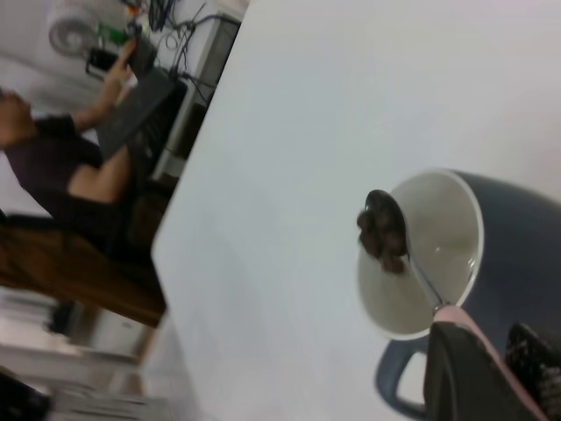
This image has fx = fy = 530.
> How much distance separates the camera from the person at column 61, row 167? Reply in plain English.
Its depth is about 1.7 m.
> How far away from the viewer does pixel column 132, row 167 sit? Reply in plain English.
About 1.5 m.
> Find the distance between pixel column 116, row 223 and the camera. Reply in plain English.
1.7 m, roughly.
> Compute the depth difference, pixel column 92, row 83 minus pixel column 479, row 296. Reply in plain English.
Pixel column 92, row 83 sits 2.4 m further back.
